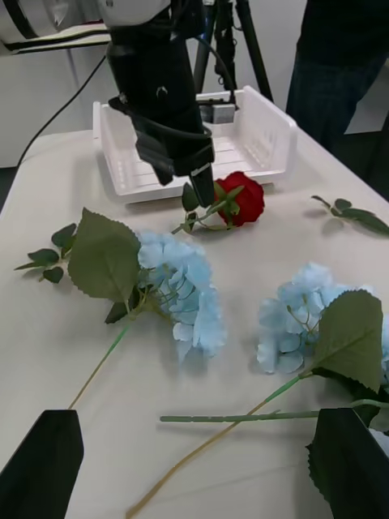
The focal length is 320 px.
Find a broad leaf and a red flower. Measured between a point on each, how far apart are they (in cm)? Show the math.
Broad leaf: pixel (101, 256), depth ≈ 34.3 cm
Red flower: pixel (251, 204), depth ≈ 52.3 cm
Gap across the image ≈ 21.4 cm
Depth gap = 52.3 − 34.3 = 18.0 cm
Distance = √(gap across the image² + depth gap²) = √(21.4² + 18.0²) = 28.0 cm
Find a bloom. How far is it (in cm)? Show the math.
Pixel: (180, 280)
Opposite edges: (164, 234), (197, 348)
Apparent size = √((197 − 164)² + (348 − 234)²) = 119 px
True size ≈ 13.9 cm
Distance from the camera = focal length × true size ÷ apparent size = 320 × 13.9 ÷ 119 = 37.4 cm
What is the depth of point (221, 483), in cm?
28.1
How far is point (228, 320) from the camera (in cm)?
41.0
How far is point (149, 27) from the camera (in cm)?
29.0
